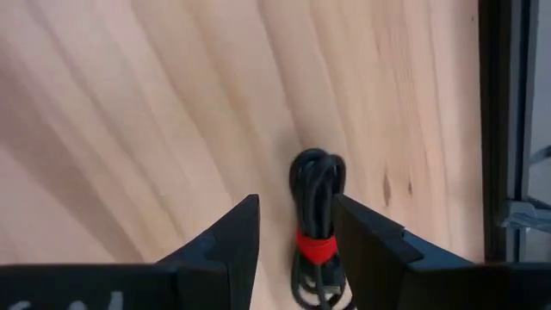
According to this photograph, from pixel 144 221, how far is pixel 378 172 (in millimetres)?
156

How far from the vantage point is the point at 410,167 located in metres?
0.202

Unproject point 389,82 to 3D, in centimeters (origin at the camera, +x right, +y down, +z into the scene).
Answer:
(7.4, -4.7, 17.7)

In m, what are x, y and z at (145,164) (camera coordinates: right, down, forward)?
(-0.070, 0.004, 0.153)

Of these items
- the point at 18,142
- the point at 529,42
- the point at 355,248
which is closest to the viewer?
the point at 355,248

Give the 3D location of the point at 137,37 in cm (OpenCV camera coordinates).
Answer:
(-6.6, -5.8, 13.3)

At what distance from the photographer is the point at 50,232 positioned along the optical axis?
0.151 m

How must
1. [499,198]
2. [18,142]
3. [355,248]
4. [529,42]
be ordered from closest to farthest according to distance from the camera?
[355,248] < [18,142] < [529,42] < [499,198]

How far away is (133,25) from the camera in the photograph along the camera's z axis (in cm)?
13.2

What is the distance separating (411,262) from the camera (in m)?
0.060

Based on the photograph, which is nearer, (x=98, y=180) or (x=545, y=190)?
(x=98, y=180)

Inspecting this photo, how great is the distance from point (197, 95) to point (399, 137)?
13.6 cm

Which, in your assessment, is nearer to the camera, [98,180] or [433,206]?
[98,180]

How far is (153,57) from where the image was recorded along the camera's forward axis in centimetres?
13.8

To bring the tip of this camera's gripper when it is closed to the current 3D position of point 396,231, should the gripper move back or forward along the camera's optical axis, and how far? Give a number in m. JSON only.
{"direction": "back", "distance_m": 0.035}

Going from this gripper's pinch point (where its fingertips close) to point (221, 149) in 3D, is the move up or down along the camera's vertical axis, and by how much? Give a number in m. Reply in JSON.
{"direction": "up", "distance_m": 0.023}

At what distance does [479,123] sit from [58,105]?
0.870 feet

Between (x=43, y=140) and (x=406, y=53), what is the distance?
0.685ft

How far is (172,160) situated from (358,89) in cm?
11.9

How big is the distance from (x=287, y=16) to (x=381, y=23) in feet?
0.191

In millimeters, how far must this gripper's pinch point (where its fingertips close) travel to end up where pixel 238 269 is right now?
50

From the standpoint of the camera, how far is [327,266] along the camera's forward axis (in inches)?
7.06

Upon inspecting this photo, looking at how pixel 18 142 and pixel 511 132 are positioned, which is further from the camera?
pixel 511 132

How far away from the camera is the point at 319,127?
0.174 metres

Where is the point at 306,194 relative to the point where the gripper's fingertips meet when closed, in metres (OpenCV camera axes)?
(0.008, 0.003, 0.050)

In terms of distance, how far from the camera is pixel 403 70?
176mm

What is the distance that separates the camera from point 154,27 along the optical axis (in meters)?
0.134
